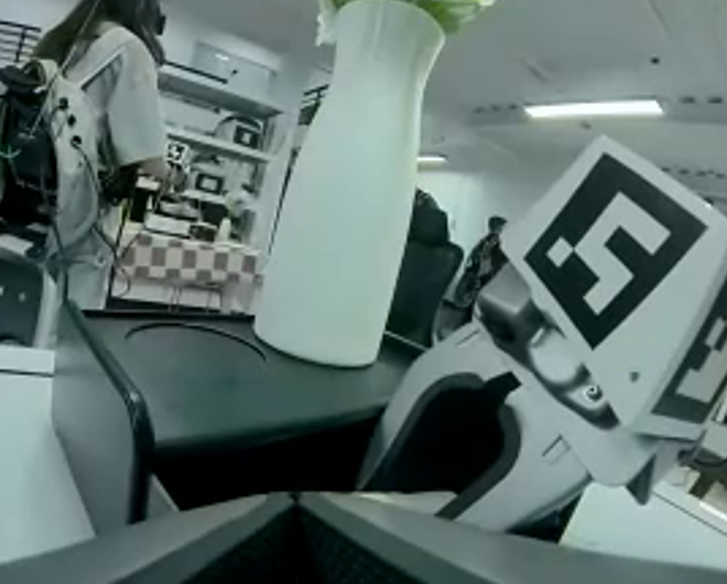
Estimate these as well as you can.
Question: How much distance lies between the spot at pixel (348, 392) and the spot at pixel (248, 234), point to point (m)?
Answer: 3.641m

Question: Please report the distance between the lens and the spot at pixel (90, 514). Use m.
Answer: 0.141m

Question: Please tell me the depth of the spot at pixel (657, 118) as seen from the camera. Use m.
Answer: 3.629m

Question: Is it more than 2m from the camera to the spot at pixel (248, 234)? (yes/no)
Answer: yes

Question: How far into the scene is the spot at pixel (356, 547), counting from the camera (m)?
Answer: 0.077m

